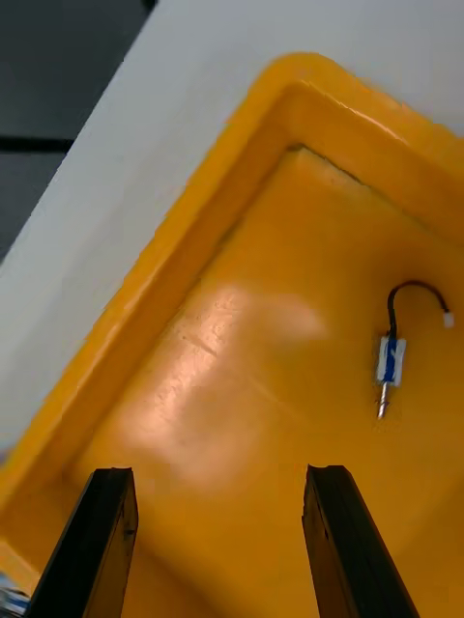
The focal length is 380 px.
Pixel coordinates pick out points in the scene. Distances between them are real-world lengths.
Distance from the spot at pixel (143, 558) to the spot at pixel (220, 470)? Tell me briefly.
Somewhere around 8.5 cm.

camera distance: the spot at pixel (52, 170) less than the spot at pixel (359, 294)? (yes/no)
no

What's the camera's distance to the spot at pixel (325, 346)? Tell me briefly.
25.4 cm.

